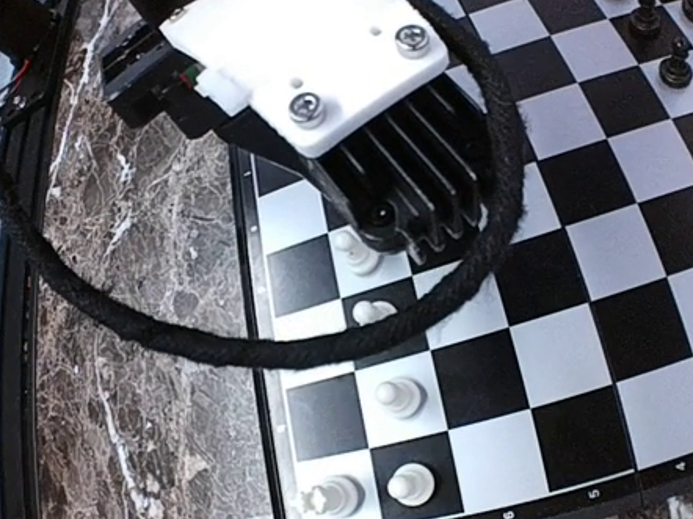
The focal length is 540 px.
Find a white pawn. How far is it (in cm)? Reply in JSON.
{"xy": [413, 482], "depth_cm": 18.5}
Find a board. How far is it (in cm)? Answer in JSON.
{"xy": [615, 372], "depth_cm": 17.2}
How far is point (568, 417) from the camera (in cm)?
17.5
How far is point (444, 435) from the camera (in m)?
0.191
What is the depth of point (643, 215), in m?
0.182
